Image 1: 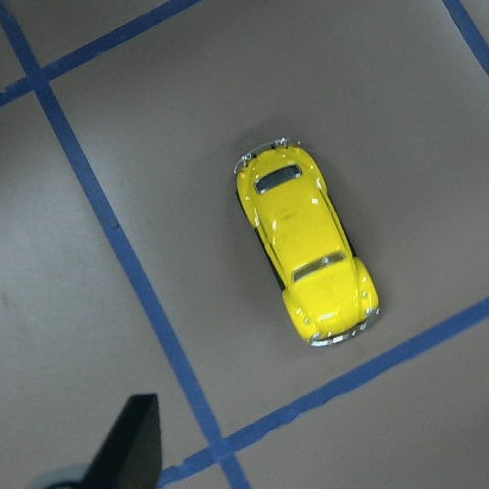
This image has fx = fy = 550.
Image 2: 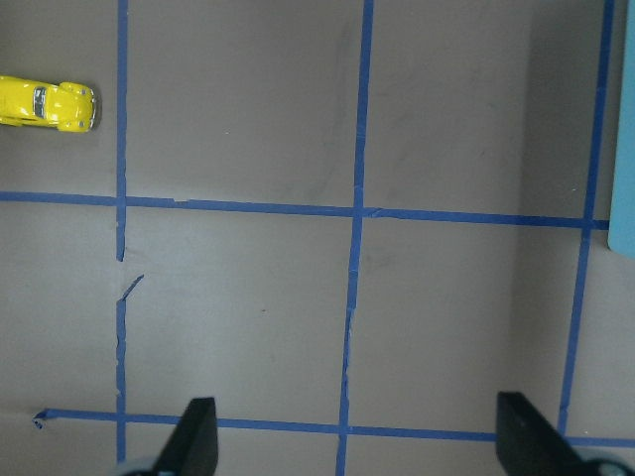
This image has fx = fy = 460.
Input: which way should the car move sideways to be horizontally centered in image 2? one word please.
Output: right
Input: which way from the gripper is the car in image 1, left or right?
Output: right
